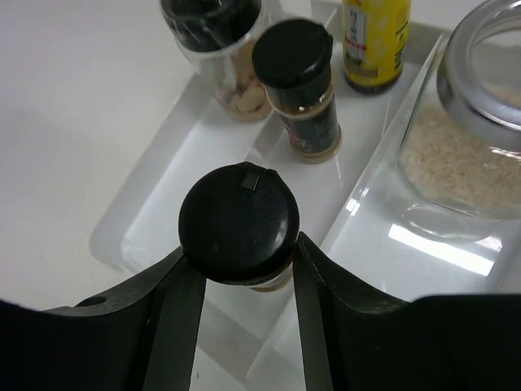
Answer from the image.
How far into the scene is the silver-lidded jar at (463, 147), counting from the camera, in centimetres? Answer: 18
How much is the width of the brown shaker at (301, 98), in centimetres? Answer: 4
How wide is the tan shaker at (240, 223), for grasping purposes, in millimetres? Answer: 40
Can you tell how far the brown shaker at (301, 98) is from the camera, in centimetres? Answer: 17
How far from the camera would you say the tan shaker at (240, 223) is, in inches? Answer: 4
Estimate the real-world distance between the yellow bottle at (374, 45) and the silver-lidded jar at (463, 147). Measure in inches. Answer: 3
